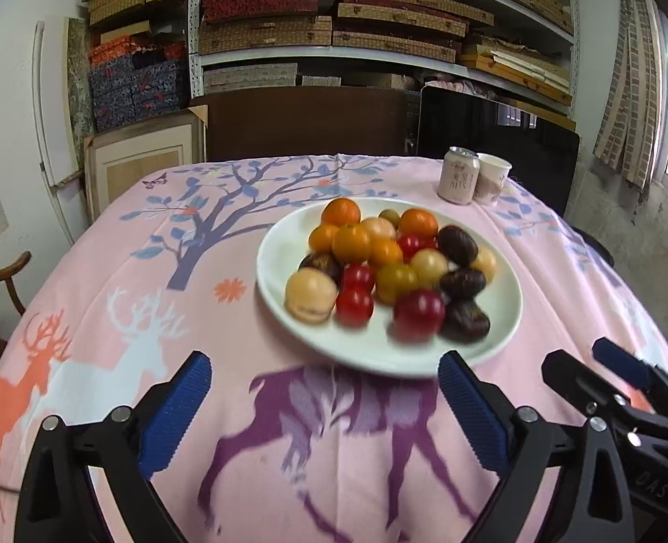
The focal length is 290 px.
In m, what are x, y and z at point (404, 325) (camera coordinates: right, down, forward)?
(0.052, 0.040, 0.204)

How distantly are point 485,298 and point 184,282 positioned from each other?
1.016 feet

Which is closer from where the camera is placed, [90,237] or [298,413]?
[298,413]

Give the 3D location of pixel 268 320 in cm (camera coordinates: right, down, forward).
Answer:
(-5.6, 4.2, 24.1)

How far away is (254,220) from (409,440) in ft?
1.035

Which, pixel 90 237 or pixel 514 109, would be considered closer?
pixel 90 237

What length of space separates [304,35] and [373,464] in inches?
48.88

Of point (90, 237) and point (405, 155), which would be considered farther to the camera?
point (405, 155)

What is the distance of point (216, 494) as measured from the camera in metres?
0.125

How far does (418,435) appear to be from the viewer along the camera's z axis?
166 mm

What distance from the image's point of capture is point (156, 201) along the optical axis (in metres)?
0.418

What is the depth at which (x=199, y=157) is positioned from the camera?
1.000m

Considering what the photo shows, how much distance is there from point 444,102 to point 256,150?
787 mm

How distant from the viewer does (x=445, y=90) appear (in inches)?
35.99

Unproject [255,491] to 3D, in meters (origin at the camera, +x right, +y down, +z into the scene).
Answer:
(-0.046, 0.133, 0.131)

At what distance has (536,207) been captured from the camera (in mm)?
458

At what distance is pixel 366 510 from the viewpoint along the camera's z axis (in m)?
0.126

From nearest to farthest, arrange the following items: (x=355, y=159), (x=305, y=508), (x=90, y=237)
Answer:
(x=305, y=508)
(x=90, y=237)
(x=355, y=159)

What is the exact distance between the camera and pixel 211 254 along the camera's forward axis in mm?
308

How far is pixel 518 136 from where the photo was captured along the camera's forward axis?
101.2 cm

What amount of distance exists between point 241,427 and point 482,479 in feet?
0.555

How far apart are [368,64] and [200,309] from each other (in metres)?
1.267

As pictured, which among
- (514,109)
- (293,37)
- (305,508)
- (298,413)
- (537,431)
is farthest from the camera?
(514,109)
